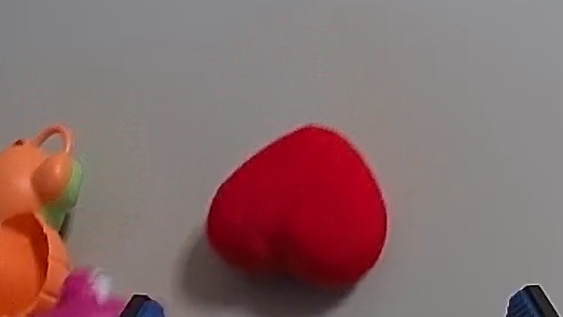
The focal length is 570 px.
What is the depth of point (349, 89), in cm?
19.4
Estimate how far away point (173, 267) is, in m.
0.17
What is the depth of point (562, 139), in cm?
16.2
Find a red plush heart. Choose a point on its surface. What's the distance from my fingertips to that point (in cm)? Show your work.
Where the fingertips would meet: pixel (339, 312), depth: about 12.9 cm
Red plush heart: pixel (299, 210), depth: about 14.0 cm
Ahead = object depth - fingertip depth = 14.0 - 12.9 = 1.1 cm
Right of the fingertips: about -1.0 cm
Down from the fingertips: about -2.3 cm
Total distance = sqrt(ahead^2 + right^2 + down^2) = sqrt(1.1^2 + (-1.0)^2 + (-2.3)^2) = 2.7 cm
